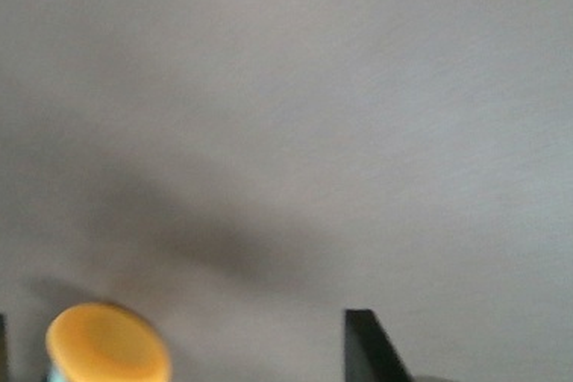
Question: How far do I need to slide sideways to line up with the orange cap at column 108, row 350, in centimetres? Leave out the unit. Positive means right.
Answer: -2.1

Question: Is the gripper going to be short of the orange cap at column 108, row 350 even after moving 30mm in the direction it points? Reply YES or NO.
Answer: NO.

